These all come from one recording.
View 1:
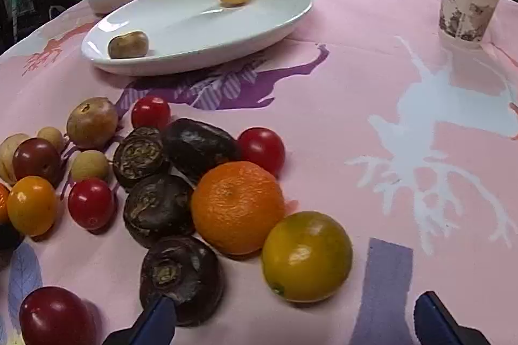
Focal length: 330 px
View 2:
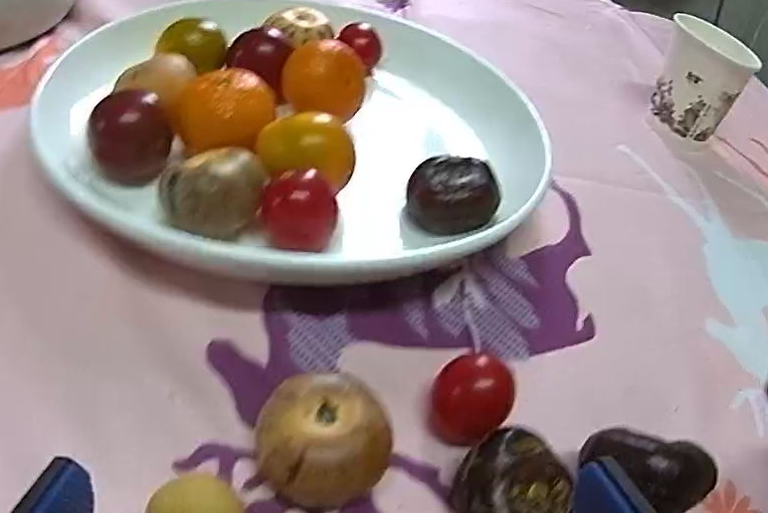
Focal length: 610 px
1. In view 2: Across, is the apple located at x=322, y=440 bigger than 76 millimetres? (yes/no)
No
